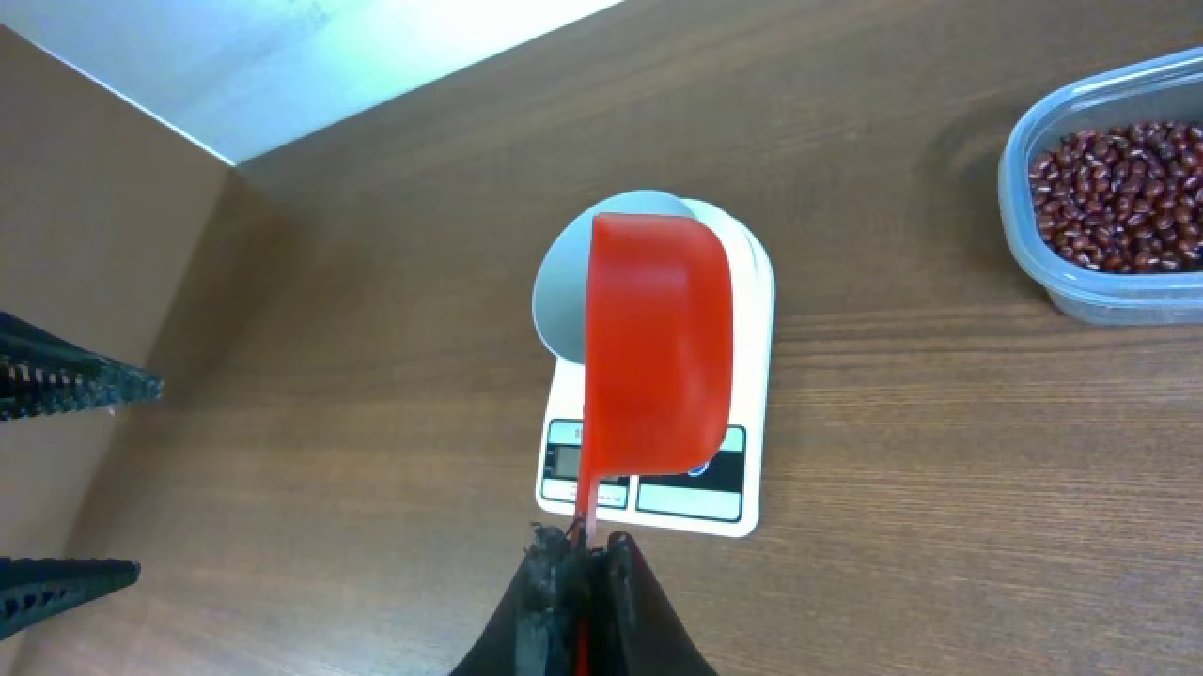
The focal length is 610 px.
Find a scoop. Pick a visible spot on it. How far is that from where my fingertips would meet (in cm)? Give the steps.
Where the fingertips would meet: pixel (595, 561), depth ≈ 9.5 cm
Scoop: pixel (658, 297), depth ≈ 9.7 cm
Forward = object depth − fingertip depth = 9.7 − 9.5 = 0.2 cm
Right of the fingertips ≈ 1.0 cm
Down from the fingertips ≈ -4.1 cm
Total distance = √(forward² + right² + down²) = √(0.2² + 1.0² + (-4.1)²) = 4.2 cm
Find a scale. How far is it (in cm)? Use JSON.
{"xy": [703, 500], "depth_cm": 35.8}
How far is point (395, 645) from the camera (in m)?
0.449
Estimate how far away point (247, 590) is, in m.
0.558
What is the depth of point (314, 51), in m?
0.752
